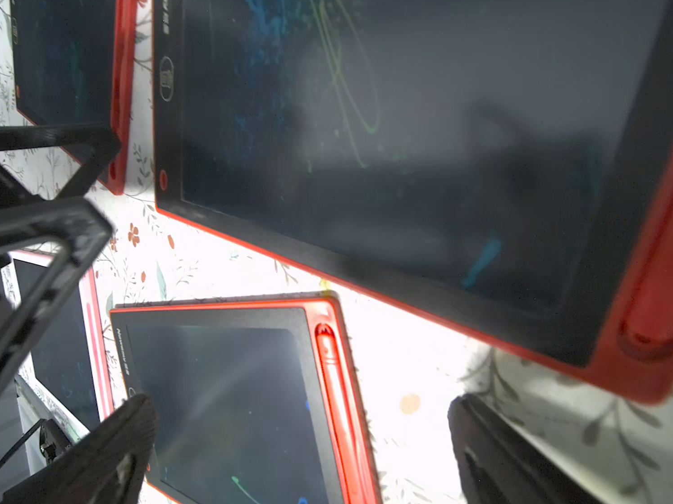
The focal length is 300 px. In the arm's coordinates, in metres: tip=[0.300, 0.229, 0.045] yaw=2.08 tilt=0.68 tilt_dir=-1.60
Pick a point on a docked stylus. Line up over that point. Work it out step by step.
Docked stylus: at (329, 375)
Spot straight below the gripper: (358, 361)
Error right in the picture ≈ -0.012 m
Error up in the picture ≈ -0.008 m
Picture right, in the arm's axes = (cos(yaw), sin(yaw)) = (cos(2.08), sin(2.08)) = (-0.487, 0.873)
Picture up, in the arm's axes = (-sin(yaw), cos(yaw)) = (-0.873, -0.487)
Move = error right · picture right + error up · picture up = -0.012 · (-0.487, 0.873) + (-0.008) · (-0.873, -0.487) = (0.013, -0.007) m
Target = tip + move = (0.300, 0.229) + (0.013, -0.007) = (0.313, 0.222) m
Distance to move = √(0.013² + (-0.007)²) = 0.015 m
Already lined up (within 0.02 m)? 0.015 < 0.02, so yes
